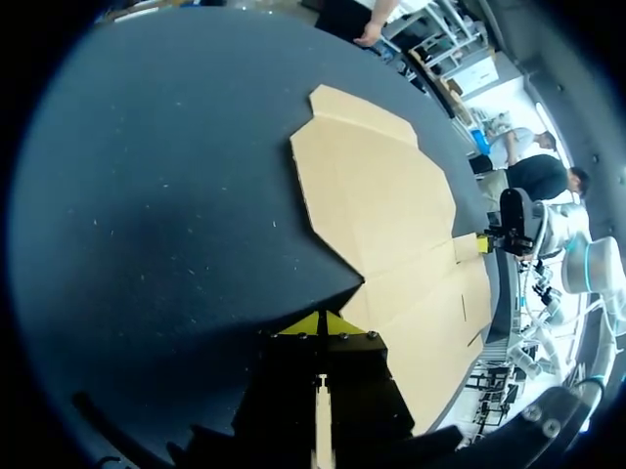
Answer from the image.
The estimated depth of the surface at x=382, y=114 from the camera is 22.0 cm.
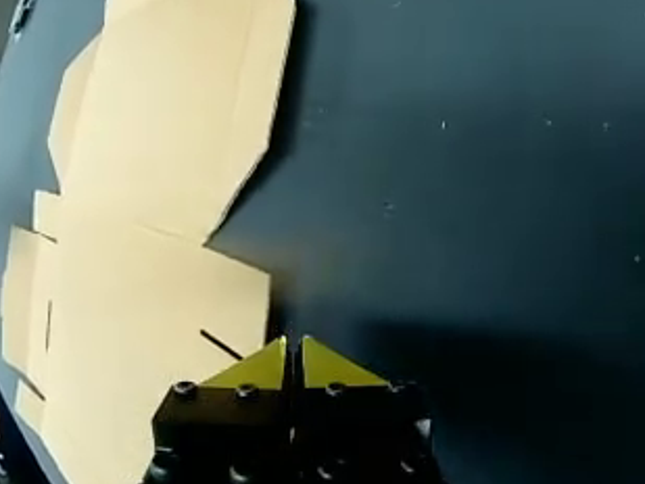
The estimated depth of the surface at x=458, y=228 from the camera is 12.1 cm.
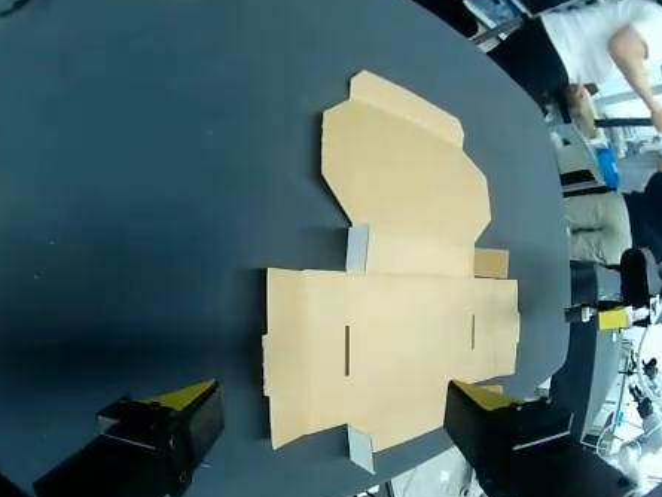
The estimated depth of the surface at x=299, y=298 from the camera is 24.1 cm.
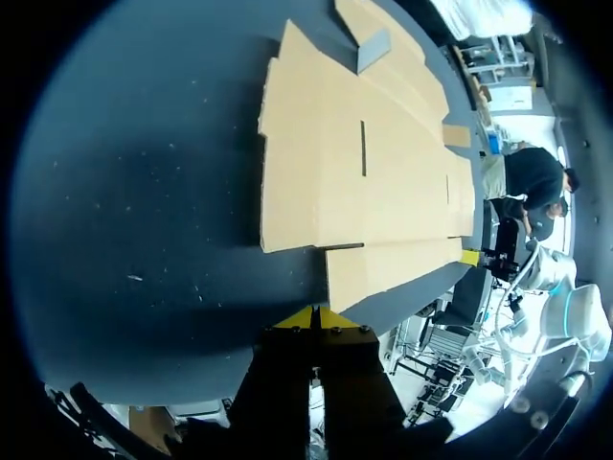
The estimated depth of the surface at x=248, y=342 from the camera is 9.4 cm.
